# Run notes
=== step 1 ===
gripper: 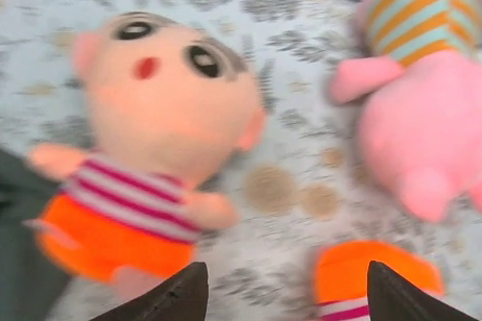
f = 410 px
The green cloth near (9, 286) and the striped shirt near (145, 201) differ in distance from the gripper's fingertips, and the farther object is the green cloth.
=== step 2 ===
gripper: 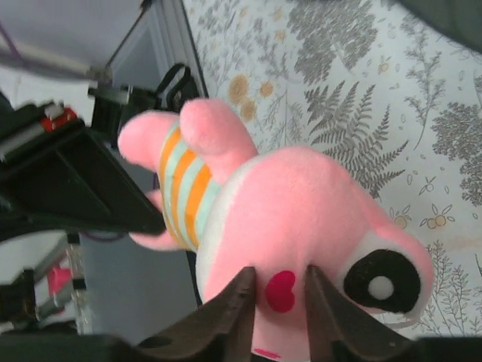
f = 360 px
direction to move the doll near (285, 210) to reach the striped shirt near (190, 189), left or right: left
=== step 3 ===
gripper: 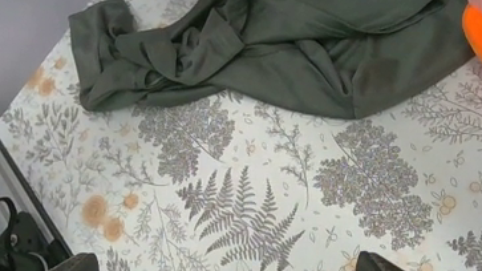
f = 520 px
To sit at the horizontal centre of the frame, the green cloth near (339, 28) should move left.
